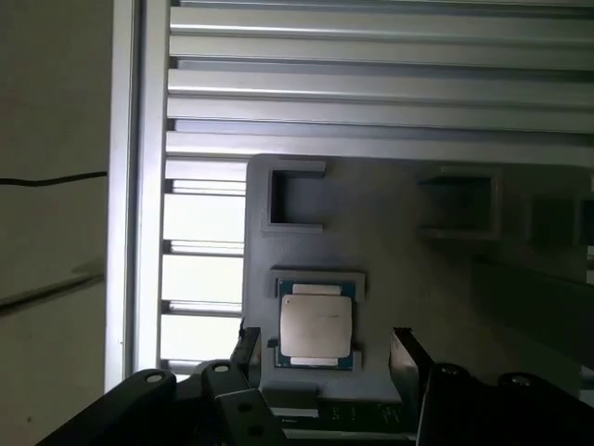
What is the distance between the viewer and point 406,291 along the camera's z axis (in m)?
0.231

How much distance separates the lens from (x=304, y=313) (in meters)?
0.217

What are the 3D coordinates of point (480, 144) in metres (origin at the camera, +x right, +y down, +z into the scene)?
(0.117, -0.053, 0.233)

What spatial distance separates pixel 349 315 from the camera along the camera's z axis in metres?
0.217

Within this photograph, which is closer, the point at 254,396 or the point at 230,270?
the point at 254,396

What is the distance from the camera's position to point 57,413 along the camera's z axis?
3.577 ft

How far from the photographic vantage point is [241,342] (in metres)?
0.135

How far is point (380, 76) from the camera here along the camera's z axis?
235 mm

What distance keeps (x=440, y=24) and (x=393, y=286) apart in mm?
169

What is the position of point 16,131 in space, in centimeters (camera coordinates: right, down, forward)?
(-81.8, -27.8, 105.3)

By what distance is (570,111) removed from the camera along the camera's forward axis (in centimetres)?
23.3

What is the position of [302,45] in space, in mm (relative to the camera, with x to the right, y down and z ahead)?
(3, -117, 234)

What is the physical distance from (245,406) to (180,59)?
0.221 metres

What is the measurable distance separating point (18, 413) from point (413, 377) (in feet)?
4.615

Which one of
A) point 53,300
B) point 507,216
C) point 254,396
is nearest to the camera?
point 254,396

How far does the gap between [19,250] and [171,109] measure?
43.99 inches

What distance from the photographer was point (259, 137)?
235mm

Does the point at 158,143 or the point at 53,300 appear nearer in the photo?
the point at 158,143

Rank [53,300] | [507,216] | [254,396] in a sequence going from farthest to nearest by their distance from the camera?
[53,300], [507,216], [254,396]

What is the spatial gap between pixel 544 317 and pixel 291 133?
0.169 meters

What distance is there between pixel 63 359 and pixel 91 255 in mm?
325

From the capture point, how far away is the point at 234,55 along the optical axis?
0.234 m
